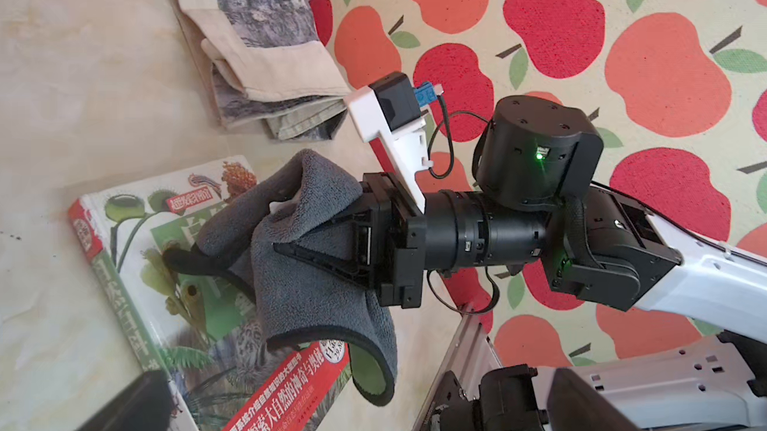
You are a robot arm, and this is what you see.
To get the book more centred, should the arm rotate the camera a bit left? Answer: yes
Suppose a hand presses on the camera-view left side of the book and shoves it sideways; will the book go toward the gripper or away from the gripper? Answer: toward the gripper
